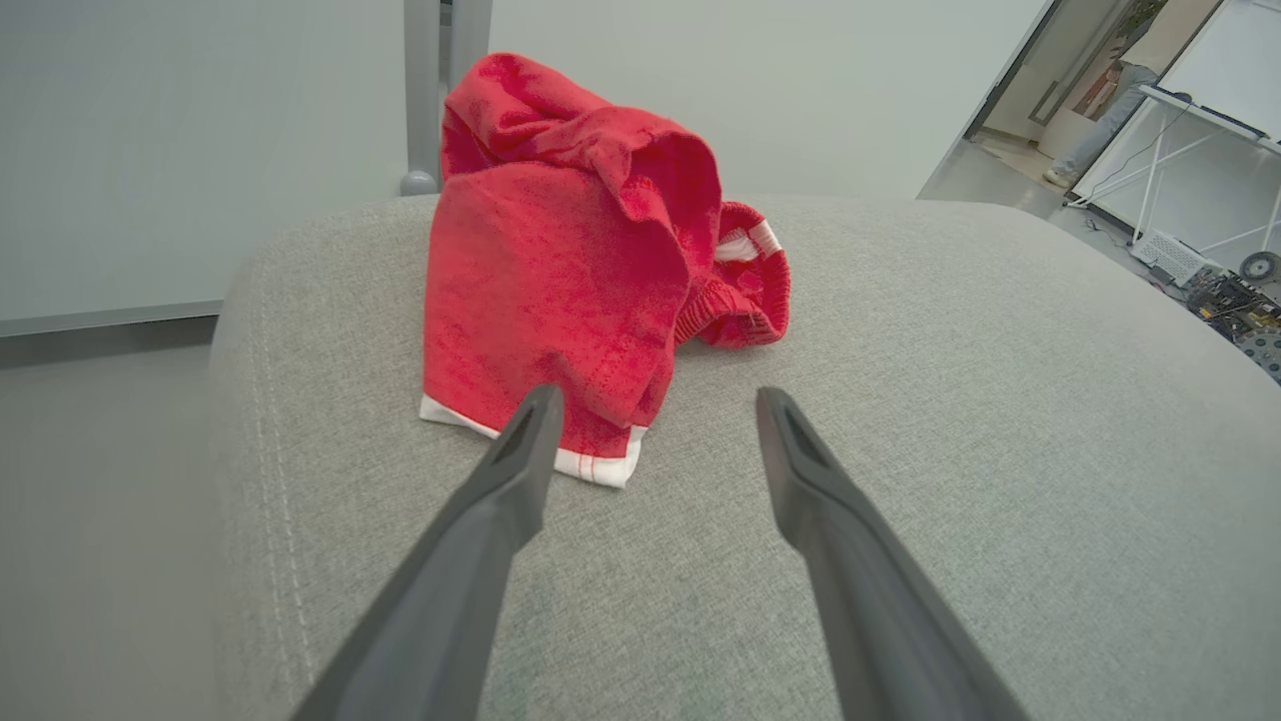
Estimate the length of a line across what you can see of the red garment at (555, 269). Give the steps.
True span ≈ 15.8 cm
Edges: (434, 222), (748, 345)
Span in the image = √((748 − 434)² + (345 − 222)²) = 337 px
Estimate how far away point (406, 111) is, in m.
0.511
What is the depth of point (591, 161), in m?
0.149
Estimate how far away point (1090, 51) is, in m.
3.484
